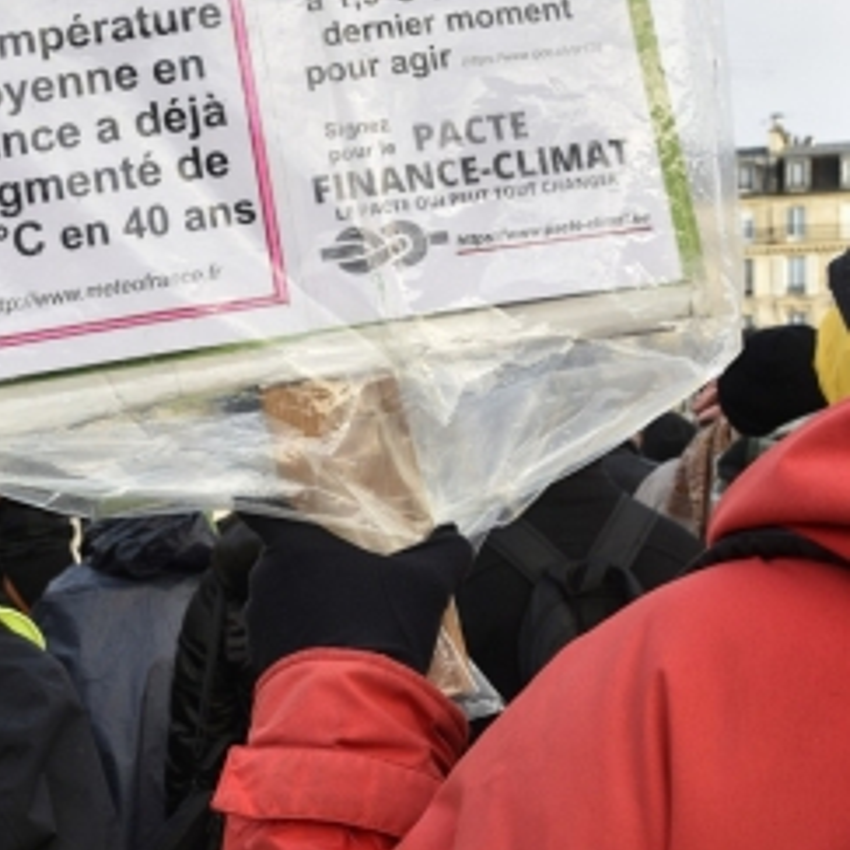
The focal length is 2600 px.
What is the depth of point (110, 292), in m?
1.53
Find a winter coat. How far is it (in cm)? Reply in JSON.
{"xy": [131, 718], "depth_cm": 318.1}
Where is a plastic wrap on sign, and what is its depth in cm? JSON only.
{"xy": [285, 138], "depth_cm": 153.8}
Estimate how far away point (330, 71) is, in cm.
154.3
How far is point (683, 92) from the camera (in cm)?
154.6
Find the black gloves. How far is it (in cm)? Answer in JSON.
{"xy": [348, 592], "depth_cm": 146.9}
